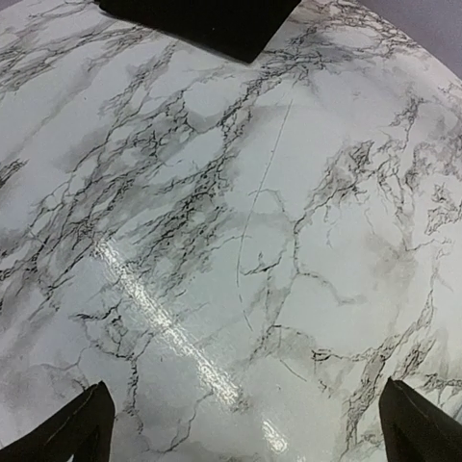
Operator: how far till the fingertips are even with the black fabric seen at (234, 28)
Tell me briefly.
Robot: 12.1 inches in the pointing direction.
Operator: What's the horizontal offset of the black fabric seen at (234, 28) from the tool tip in this view? Tell me briefly.
Robot: It's 0.5 inches left.
Operator: If I want the jaws centered on the black fabric seen at (234, 28) vertically in the wrist view, how far up or down do I go? Tell me briefly.
Robot: 6.6 inches up in the wrist view.
